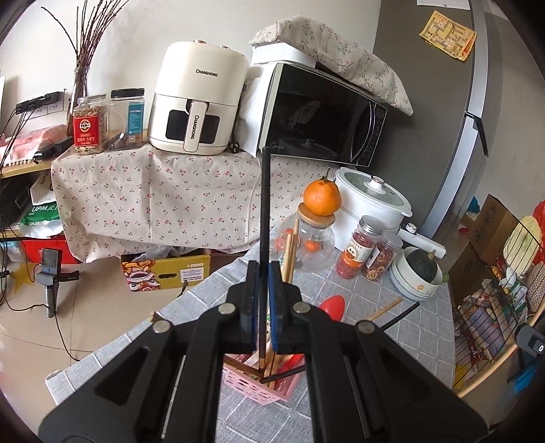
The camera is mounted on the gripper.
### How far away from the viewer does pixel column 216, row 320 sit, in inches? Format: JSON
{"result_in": 3}

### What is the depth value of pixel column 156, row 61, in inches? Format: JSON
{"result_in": 20}

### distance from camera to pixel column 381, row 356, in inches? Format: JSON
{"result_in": 2}

